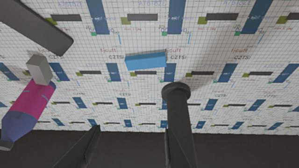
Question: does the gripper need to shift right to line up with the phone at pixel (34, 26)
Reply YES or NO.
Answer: NO.

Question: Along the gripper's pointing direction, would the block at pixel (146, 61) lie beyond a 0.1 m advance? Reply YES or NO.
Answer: YES.

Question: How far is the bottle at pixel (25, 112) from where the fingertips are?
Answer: 36.4 cm.

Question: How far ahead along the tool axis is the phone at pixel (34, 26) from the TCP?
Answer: 21.3 cm.

